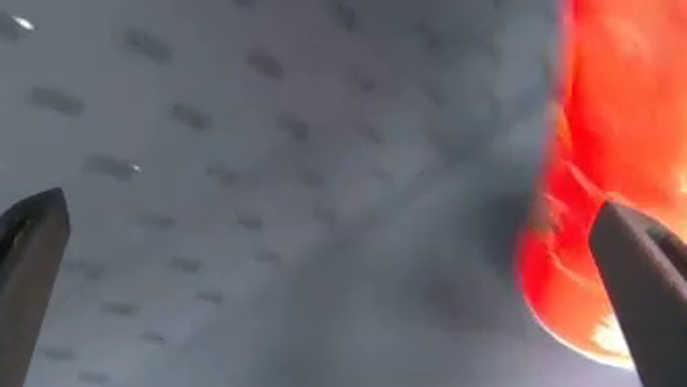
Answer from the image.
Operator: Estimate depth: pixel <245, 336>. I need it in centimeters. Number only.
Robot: 23.9
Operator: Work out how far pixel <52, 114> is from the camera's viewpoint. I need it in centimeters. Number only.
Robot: 15.7
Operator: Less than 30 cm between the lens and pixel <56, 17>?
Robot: yes
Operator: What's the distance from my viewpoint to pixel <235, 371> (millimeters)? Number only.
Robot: 233
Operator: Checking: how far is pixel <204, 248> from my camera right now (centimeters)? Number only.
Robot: 22.0
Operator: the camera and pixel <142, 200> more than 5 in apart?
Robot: yes
